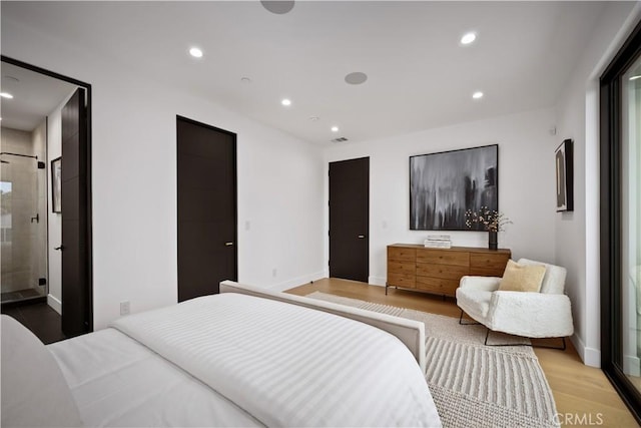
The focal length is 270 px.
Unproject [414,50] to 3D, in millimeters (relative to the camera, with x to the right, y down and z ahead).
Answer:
(792, -1381, 2279)

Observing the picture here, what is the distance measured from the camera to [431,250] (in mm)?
3803

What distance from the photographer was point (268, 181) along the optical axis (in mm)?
4184

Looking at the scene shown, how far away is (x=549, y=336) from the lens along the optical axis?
7.50ft

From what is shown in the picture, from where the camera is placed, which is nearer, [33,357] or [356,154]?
[33,357]

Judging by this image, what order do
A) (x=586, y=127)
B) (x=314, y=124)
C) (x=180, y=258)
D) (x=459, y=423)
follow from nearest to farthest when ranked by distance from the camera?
(x=459, y=423) < (x=586, y=127) < (x=180, y=258) < (x=314, y=124)

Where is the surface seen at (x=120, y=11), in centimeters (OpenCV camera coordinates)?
(-139, -141, 188)

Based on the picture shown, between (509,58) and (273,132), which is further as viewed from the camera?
(273,132)

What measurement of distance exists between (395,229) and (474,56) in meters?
2.78

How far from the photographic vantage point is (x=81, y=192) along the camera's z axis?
2334mm

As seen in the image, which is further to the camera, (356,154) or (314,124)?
(356,154)

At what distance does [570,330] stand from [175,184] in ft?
13.1

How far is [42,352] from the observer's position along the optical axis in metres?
0.95

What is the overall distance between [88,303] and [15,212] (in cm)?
110

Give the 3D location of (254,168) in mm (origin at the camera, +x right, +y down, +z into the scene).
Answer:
(-963, -662, 3955)

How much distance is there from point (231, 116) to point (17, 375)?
11.1 ft

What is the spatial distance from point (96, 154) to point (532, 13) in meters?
3.60

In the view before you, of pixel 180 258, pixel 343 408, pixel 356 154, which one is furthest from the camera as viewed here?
pixel 356 154

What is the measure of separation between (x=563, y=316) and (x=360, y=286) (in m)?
2.80

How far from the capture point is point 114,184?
2496 millimetres

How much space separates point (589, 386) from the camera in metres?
1.89

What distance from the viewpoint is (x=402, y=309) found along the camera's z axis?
3486mm

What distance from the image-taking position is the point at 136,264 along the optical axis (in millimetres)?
2637
